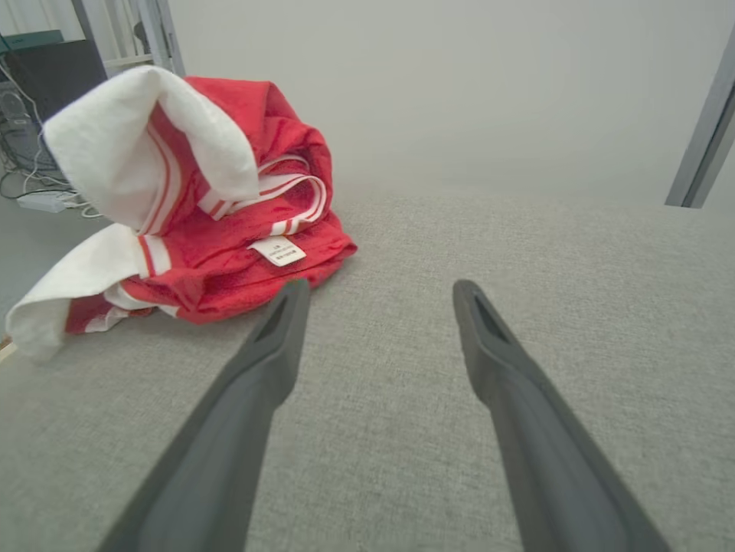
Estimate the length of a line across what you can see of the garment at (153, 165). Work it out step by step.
Physical span ≈ 13.5 cm
Endpoints: (132, 69), (187, 319)
Span in the image = √((187 − 132)² + (319 − 69)²) = 256 px
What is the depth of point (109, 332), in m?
0.257
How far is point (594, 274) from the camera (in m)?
0.276
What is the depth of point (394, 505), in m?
0.158
